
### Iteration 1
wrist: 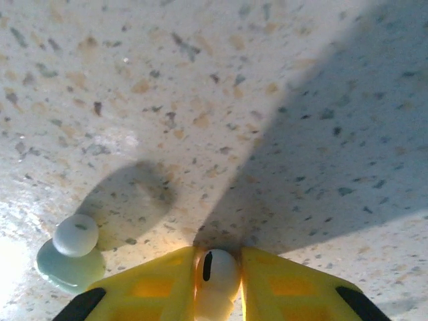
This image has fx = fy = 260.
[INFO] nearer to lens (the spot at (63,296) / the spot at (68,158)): The spot at (68,158).
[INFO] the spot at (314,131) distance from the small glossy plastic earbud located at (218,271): 2.0 inches.
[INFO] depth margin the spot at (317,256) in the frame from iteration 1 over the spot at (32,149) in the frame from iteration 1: 0.9 inches.
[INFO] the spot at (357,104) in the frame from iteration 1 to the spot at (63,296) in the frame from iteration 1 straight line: 5.1 inches.

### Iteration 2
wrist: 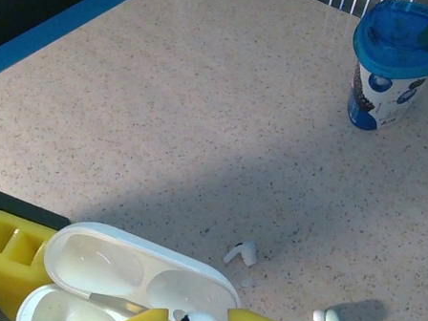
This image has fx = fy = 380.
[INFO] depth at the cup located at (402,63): 14.2 inches.
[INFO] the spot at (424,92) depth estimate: 18.8 inches.
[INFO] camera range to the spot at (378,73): 14.4 inches.
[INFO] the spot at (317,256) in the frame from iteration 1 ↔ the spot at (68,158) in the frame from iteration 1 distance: 3.4 inches.
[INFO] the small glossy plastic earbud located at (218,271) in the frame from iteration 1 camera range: 3.3 inches.
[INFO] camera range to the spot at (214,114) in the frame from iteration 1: 2.5 inches.
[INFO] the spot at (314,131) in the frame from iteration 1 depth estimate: 2.6 inches.
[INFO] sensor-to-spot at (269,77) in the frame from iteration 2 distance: 19.8 inches.
